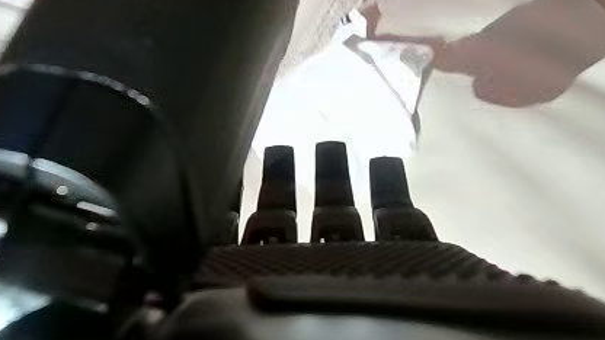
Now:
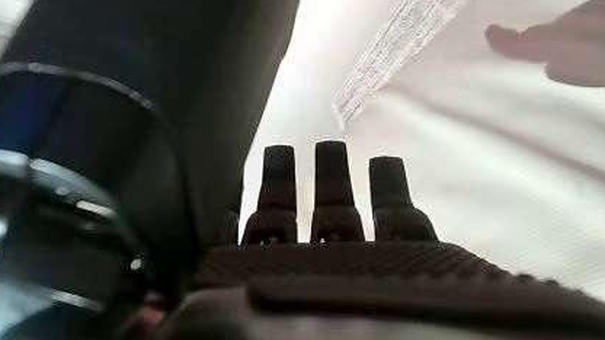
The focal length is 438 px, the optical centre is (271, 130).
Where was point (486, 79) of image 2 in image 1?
[415, 36]
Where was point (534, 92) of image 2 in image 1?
[459, 45]
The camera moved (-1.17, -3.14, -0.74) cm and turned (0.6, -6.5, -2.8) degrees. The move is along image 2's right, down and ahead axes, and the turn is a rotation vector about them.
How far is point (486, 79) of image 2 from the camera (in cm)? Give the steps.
In image 1: (415, 36)
Lens distortion: small
With the camera's turn undone = (415, 36) rotated by (-0.6, 6.5, 2.8) degrees = (477, 45)
Parallax in y = 45 - 79 = -34 px
Pixels from centre = 45 - 130 = -85 px
Depth = (focal length × move down - pixels from centre × move ahead) / parallax = (438 × (-3.14) - (-85) × (-0.74)) / (-34) = (-1375.32 - 62.9) / (-34) = -1438.22 / (-34) = 42.3 cm
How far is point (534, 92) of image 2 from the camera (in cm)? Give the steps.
In image 1: (459, 45)
Lens distortion: small
With the camera's turn undone = (459, 45) rotated by (-0.6, 6.5, 2.8) degrees = (525, 56)
Parallax in y = 56 - 92 = -36 px
Pixels from centre = 56 - 130 = -74 px
Depth = (focal length × move down - pixels from centre × move ahead) / parallax = (438 × (-3.14) - (-74) × (-0.74)) / (-36) = (-1375.32 - 54.76) / (-36) = -1430.08 / (-36) = 39.7 cm
